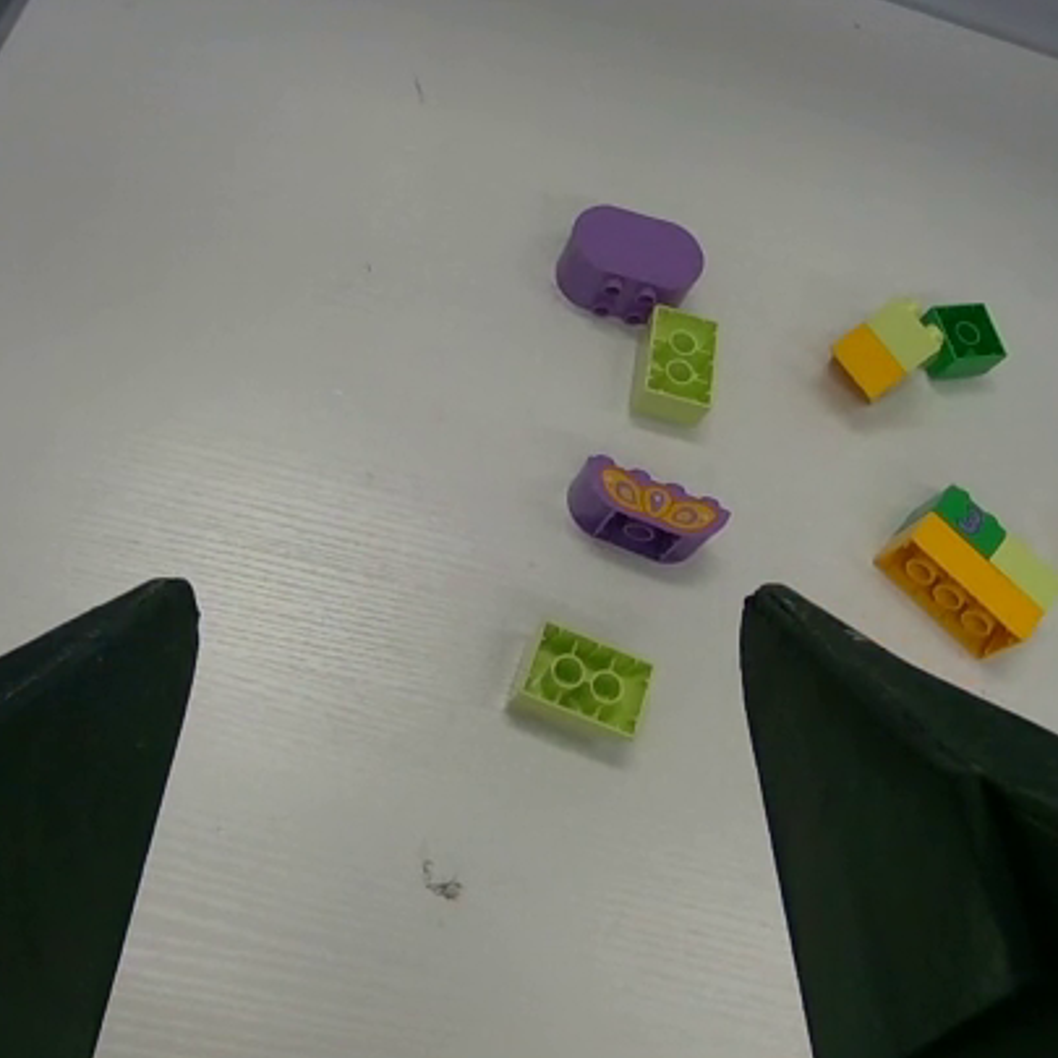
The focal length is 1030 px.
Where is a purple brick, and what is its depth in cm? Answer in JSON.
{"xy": [628, 262], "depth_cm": 45.9}
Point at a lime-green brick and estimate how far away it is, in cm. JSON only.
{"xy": [680, 340], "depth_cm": 46.1}
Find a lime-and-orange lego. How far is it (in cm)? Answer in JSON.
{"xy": [871, 367], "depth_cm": 46.5}
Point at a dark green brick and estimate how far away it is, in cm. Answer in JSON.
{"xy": [970, 351], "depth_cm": 50.2}
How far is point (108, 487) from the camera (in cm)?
40.0
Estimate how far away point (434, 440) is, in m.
0.438
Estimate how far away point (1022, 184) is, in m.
0.584
